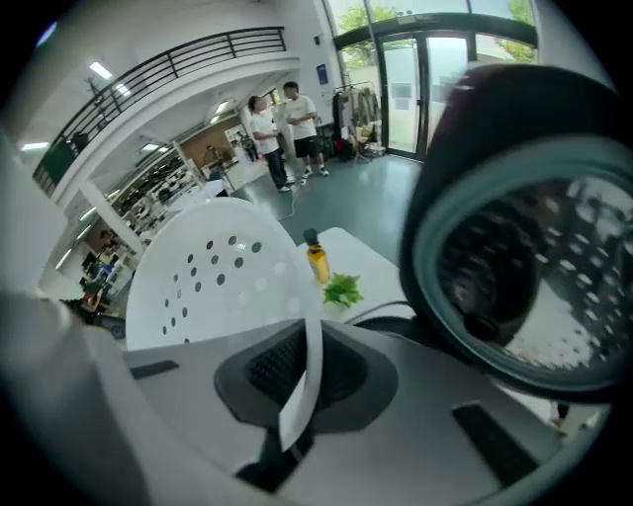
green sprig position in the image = (x=343, y=291)
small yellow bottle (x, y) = (x=316, y=259)
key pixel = Not found.
